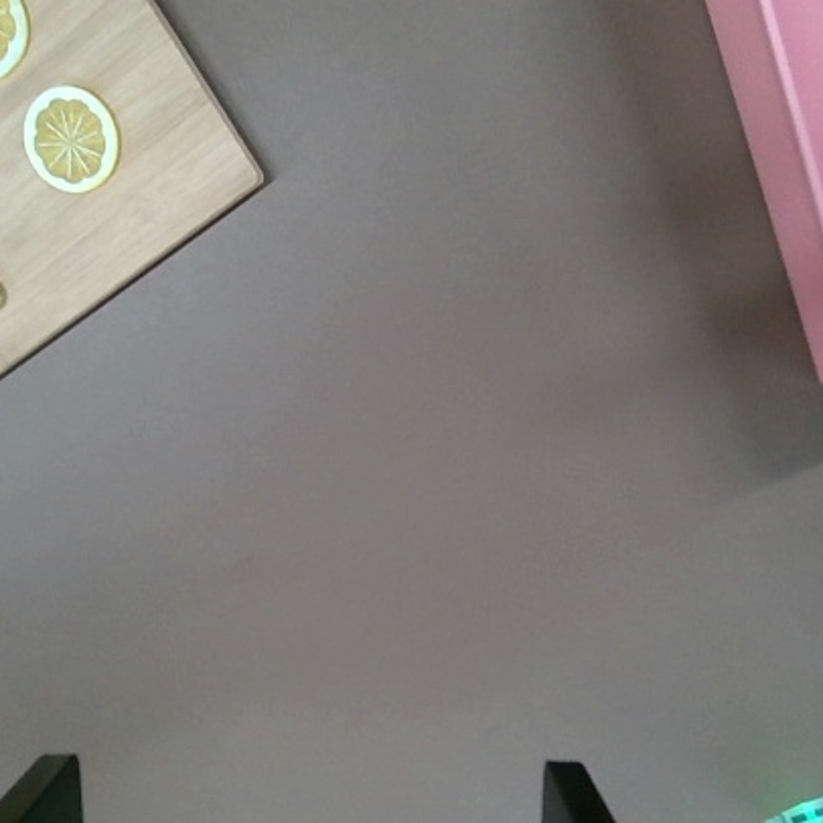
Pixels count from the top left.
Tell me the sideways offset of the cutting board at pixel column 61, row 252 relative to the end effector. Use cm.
Left: 18.3 centimeters
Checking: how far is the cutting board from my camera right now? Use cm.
Around 49.8 centimeters
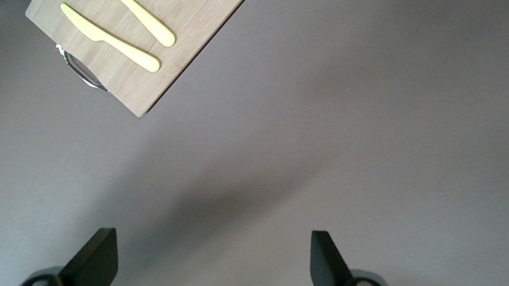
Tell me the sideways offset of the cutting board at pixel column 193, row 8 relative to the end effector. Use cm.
Left: 4.8 centimeters
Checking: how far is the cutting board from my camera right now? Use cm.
Around 45.9 centimeters
